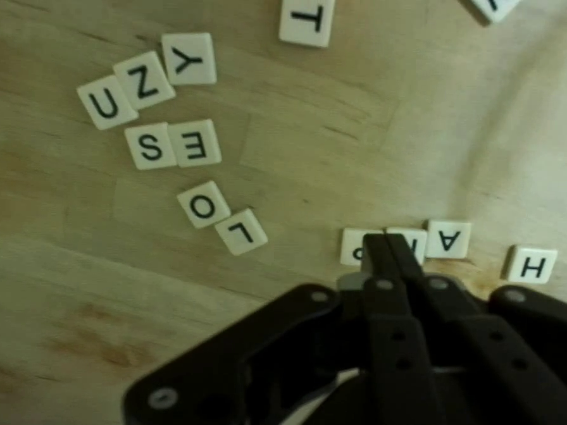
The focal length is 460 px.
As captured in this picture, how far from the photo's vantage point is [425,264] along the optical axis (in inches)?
8.70

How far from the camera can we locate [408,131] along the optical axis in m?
0.193

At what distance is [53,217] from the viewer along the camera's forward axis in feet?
0.739

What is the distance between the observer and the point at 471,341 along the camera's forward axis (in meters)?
0.094

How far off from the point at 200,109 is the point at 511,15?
125 millimetres

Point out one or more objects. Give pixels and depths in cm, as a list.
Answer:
- wooden table [301,147]: 20.0 cm
- tiles [450,240]: 21.2 cm

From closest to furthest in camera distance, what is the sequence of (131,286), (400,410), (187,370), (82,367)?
(400,410) → (187,370) → (131,286) → (82,367)

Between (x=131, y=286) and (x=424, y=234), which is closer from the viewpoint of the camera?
(x=424, y=234)

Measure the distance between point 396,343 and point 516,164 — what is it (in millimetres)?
137

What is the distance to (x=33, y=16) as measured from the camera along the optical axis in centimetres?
18.4

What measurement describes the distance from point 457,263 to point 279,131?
0.106 metres

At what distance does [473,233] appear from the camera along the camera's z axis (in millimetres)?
212

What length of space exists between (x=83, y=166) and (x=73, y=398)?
155 millimetres

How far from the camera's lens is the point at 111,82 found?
18.9cm

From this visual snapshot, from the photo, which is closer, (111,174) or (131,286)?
(111,174)

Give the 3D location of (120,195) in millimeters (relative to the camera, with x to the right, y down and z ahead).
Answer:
(-75, -8, 217)

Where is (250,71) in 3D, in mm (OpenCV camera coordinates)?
(-13, -56, 187)

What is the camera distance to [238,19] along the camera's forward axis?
0.178m
